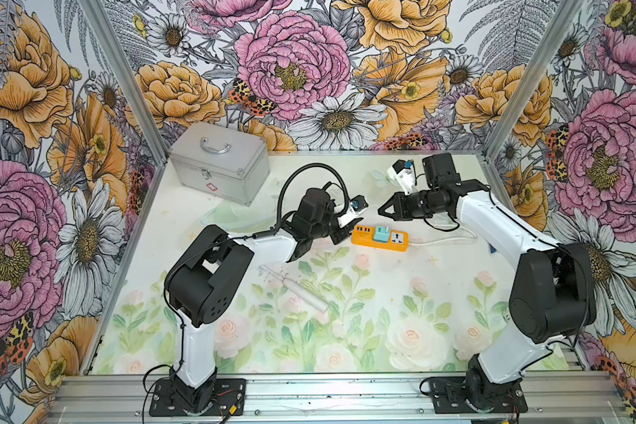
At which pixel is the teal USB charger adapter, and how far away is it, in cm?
(382, 235), 94.7 cm
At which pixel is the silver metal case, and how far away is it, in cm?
(233, 166), 99.3 cm
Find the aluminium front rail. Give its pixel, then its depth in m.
(288, 411), 0.742 m
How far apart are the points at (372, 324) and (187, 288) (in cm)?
51.7
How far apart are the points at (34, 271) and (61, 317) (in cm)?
14.2
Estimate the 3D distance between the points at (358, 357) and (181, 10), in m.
0.971
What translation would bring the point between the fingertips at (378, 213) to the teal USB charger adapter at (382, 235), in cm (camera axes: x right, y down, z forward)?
2.1, 6.5, 5.2
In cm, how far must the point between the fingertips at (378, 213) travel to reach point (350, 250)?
16.2
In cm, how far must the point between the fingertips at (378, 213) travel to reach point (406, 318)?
27.2
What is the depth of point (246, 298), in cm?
90.5
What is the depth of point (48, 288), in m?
0.737
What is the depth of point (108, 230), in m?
0.955
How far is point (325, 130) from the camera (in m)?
1.213
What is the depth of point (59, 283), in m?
0.769
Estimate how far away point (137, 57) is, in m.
0.988
